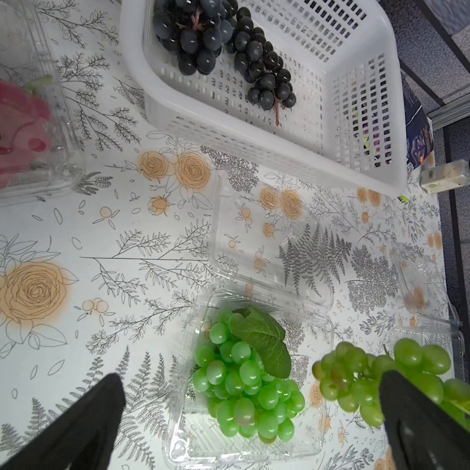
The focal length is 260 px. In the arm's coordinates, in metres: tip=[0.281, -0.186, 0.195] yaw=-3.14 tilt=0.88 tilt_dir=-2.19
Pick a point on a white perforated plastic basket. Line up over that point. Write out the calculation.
White perforated plastic basket: at (337, 144)
Where the gripper would land: (134, 330)
Gap right in the picture ≈ 0.270 m
Gap up in the picture ≈ 0.243 m
Picture right, in the arm's axes = (cos(yaw), sin(yaw)) = (cos(-3.14), sin(-3.14)) = (-1.000, -0.002)
Picture up, in the arm's axes = (-sin(yaw), cos(yaw)) = (0.002, -1.000)
Move = gap right × picture right + gap up × picture up = 0.270 × (-1.000, -0.002) + 0.243 × (0.002, -1.000) = (-0.270, -0.244) m
Target = tip + move = (0.281, -0.186) + (-0.270, -0.244) = (0.011, -0.430) m
Distance to move = √((-0.270)² + (-0.244)²) = 0.364 m
Lined up before moving (within 0.02 m)? 0.364 ≥ 0.02, so no
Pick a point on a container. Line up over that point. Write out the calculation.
Container: at (248, 282)
Where the gripper would land: (134, 330)
Gap right in the picture ≈ 0.122 m
Gap up in the picture ≈ 0.041 m
Picture right, in the arm's axes = (cos(yaw), sin(yaw)) = (cos(-3.14), sin(-3.14)) = (-1.000, -0.002)
Picture up, in the arm's axes = (-sin(yaw), cos(yaw)) = (0.002, -1.000)
Move = gap right × picture right + gap up × picture up = 0.122 × (-1.000, -0.002) + 0.041 × (0.002, -1.000) = (-0.122, -0.041) m
Target = tip + move = (0.281, -0.186) + (-0.122, -0.041) = (0.159, -0.227) m
Distance to move = √((-0.122)² + (-0.041)²) = 0.129 m
Lined up before moving (within 0.02 m)? 0.129 ≥ 0.02, so no
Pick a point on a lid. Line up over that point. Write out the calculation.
Lid: at (272, 248)
Where the gripper would land: (134, 330)
Gap right in the picture ≈ 0.158 m
Gap up in the picture ≈ 0.082 m
Picture right, in the arm's axes = (cos(yaw), sin(yaw)) = (cos(-3.14), sin(-3.14)) = (-1.000, -0.002)
Picture up, in the arm's axes = (-sin(yaw), cos(yaw)) = (0.002, -1.000)
Move = gap right × picture right + gap up × picture up = 0.158 × (-1.000, -0.002) + 0.082 × (0.002, -1.000) = (-0.158, -0.082) m
Target = tip + move = (0.281, -0.186) + (-0.158, -0.082) = (0.123, -0.268) m
Distance to move = √((-0.158)² + (-0.082)²) = 0.178 m
Lined up before moving (within 0.02 m)? 0.178 ≥ 0.02, so no
